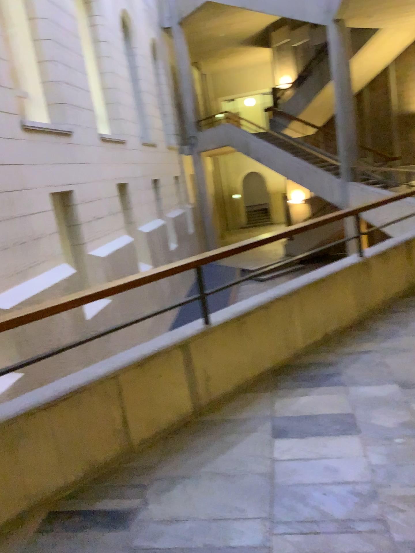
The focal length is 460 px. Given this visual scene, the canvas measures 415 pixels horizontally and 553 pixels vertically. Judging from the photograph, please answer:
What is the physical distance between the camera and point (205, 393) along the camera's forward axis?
2898 millimetres

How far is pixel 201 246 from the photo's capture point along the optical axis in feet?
10.5

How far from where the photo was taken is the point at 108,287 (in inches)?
95.7

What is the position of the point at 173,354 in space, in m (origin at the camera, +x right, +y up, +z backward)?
(-0.20, -0.50, -2.73)

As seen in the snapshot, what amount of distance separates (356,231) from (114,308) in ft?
8.22

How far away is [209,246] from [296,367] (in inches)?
41.1

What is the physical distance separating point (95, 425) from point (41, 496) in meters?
0.40

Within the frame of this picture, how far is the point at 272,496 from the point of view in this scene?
201cm

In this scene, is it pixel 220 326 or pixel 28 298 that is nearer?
pixel 28 298

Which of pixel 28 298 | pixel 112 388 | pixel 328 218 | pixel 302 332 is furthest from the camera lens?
pixel 328 218

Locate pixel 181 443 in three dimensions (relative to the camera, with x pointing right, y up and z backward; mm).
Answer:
(-137, -944, -2514)

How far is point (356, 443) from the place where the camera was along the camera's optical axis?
2275mm

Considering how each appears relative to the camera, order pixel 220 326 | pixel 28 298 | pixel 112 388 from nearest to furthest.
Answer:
pixel 28 298
pixel 112 388
pixel 220 326

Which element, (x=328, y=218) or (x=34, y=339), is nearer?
(x=34, y=339)

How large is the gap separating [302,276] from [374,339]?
72 cm

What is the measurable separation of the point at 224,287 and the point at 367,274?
1.51 m

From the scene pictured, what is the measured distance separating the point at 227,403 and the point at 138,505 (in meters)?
0.92

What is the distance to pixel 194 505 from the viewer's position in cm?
203

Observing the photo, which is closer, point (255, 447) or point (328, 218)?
point (255, 447)

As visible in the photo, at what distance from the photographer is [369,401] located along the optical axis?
8.62 ft

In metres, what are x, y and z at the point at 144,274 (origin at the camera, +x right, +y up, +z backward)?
(-0.35, -0.02, -2.59)

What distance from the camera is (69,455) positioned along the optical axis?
7.56 feet

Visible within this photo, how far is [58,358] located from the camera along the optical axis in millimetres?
2367
